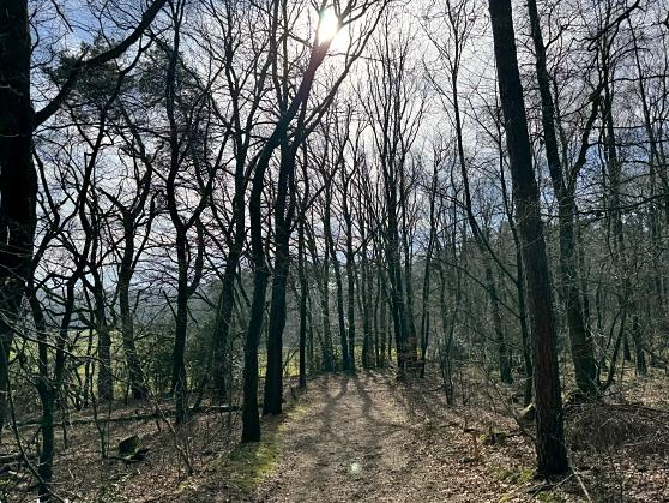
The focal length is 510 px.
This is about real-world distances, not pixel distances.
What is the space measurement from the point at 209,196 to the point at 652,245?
13.1 meters

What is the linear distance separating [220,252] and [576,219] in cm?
1172

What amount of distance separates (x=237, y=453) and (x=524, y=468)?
5600 mm

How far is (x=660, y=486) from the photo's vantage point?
5667mm

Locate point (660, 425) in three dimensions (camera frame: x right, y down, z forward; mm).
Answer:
(3514, 1877, 5468)

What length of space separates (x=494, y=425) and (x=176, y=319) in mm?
9476

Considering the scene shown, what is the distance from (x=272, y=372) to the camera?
1458 cm

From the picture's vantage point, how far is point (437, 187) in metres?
24.9

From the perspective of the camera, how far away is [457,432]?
11.2m

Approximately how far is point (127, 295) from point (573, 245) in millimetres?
10765

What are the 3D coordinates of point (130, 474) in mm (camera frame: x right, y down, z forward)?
(-4215, 4600, 10574)

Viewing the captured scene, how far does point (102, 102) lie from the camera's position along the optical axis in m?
13.2

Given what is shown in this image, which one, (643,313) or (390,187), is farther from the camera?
(390,187)

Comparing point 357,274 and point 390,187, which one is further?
point 357,274

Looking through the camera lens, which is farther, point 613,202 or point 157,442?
point 157,442

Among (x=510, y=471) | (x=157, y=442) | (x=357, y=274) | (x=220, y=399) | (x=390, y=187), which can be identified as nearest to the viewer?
(x=510, y=471)

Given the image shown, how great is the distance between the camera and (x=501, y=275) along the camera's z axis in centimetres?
1670

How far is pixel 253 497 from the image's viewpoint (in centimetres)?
792

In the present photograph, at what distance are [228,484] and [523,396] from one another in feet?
34.1

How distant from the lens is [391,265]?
24530 millimetres

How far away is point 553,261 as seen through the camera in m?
11.0

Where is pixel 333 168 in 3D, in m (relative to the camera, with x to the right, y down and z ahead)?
(-0.03, -3.86, 23.84)

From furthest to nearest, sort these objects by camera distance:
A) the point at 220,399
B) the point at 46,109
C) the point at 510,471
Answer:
the point at 220,399
the point at 510,471
the point at 46,109
